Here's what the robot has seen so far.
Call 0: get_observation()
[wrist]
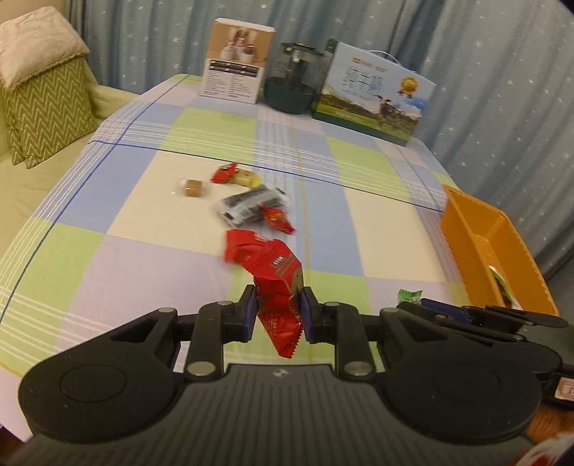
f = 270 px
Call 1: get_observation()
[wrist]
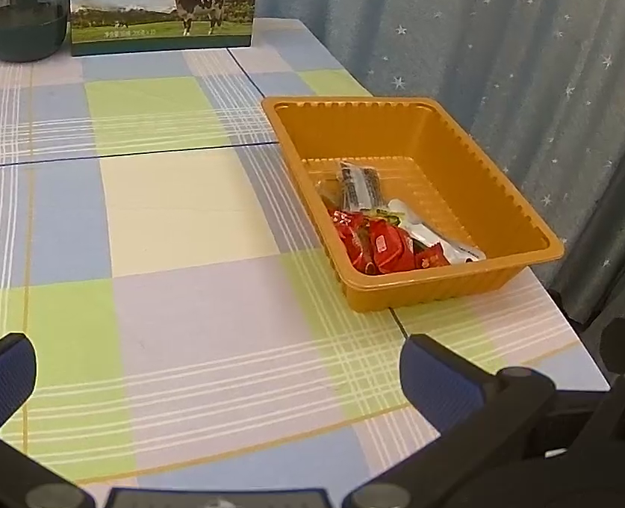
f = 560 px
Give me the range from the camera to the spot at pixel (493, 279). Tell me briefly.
It's 47.3 cm away.
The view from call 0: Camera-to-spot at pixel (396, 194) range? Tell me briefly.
45.1 cm from the camera.
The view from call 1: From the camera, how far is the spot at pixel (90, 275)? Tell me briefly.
Roughly 42.8 cm from the viewpoint.
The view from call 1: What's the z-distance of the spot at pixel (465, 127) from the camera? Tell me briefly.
Looks like 125.5 cm.
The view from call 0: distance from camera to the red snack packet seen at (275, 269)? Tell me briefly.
Roughly 14.6 cm from the viewpoint.
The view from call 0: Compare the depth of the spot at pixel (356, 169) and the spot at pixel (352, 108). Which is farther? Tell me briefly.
The spot at pixel (352, 108) is farther.
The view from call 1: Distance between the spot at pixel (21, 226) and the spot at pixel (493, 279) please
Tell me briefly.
Close to 42.0 cm.
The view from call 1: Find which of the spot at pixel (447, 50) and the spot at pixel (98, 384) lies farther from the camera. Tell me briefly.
The spot at pixel (447, 50) is the farther one.
